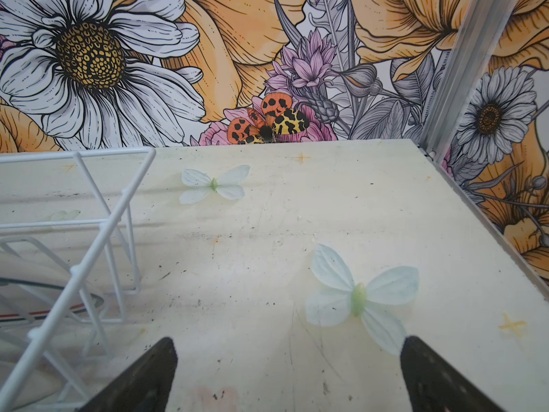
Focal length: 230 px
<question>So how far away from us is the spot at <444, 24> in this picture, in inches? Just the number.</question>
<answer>13.2</answer>
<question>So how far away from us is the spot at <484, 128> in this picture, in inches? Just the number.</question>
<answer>13.0</answer>
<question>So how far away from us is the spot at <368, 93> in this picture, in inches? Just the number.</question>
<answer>15.6</answer>
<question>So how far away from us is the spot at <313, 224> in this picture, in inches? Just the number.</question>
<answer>10.6</answer>
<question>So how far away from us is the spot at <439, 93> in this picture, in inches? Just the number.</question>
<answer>15.1</answer>
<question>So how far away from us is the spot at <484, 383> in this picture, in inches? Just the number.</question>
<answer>5.8</answer>
